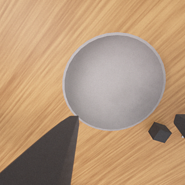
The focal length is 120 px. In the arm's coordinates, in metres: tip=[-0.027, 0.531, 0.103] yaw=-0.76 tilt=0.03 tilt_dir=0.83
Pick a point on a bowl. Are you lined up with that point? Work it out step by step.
Bowl: pixel (114, 81)
Spot straight below the gripper: (109, 79)
Error right in the image: about 0.006 m
Error up in the image: about -0.004 m
Image right, in the arm's axes = (cos(yaw), sin(yaw)) = (cos(-0.76), sin(-0.76)) = (0.725, -0.689)
Image up, in the arm's axes = (-sin(yaw), cos(yaw)) = (0.689, 0.725)
Move = error right * image right + error up * image up = 0.006 * (0.725, -0.689) + (-0.004) * (0.689, 0.725) = (0.002, -0.007) m
Target = tip + move = (-0.027, 0.531) + (0.002, -0.007) = (-0.025, 0.524) m
Distance to move = sqrt(0.002^2 + (-0.007)^2) = 0.007 m
Lined up (within 0.02 m)? 0.007 < 0.02, so yes
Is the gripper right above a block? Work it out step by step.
Block: pixel (159, 132)
Spot straight below the gripper: (109, 79)
Error right in the image: about 0.088 m
Error up in the image: about -0.093 m
Image right, in the arm's axes = (cos(yaw), sin(yaw)) = (cos(-0.76), sin(-0.76)) = (0.725, -0.689)
Image up, in the arm's axes = (-sin(yaw), cos(yaw)) = (0.689, 0.725)
Move = error right * image right + error up * image up = 0.088 * (0.725, -0.689) + (-0.093) * (0.689, 0.725) = (0.000, -0.128) m
Target = tip + move = (-0.027, 0.531) + (0.000, -0.128) = (-0.027, 0.403) m
Distance to move = sqrt(0.000^2 + (-0.128)^2) = 0.128 m
Lined up (within 0.02 m)? 0.128 >= 0.02, so no
